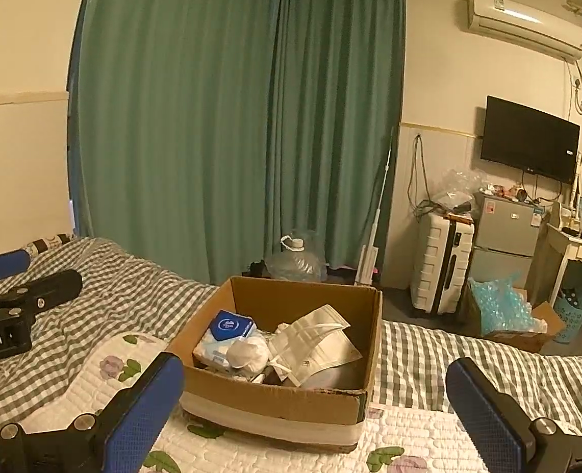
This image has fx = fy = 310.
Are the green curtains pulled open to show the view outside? No, the green curtains are drawn closed.
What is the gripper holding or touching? Nothing
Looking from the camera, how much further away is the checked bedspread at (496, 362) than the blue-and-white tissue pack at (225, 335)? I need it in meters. 0.06 m
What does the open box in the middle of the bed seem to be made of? It seems to be made of brown cardboard.
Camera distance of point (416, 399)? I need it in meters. 0.36 m
